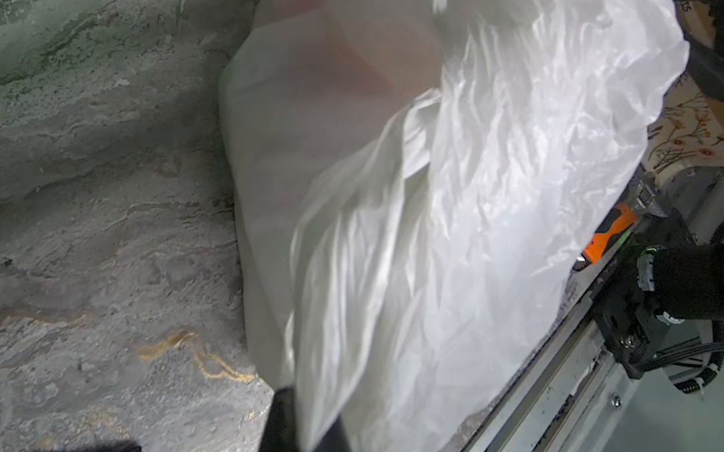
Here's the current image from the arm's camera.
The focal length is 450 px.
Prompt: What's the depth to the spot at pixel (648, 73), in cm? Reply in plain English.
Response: The spot at pixel (648, 73) appears at a camera distance of 15.5 cm.

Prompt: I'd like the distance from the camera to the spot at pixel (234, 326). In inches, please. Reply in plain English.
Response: In this image, the depth of the spot at pixel (234, 326) is roughly 10.3 in.

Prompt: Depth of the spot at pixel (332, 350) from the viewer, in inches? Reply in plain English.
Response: From the lens, the spot at pixel (332, 350) is about 3.6 in away.

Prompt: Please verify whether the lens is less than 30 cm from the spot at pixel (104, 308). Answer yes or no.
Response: yes

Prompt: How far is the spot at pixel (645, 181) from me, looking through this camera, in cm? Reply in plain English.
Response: In this image, the depth of the spot at pixel (645, 181) is roughly 53.0 cm.

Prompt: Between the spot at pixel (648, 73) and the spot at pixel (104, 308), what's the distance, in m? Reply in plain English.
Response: Taking depth into account, the spot at pixel (648, 73) and the spot at pixel (104, 308) are 0.252 m apart.

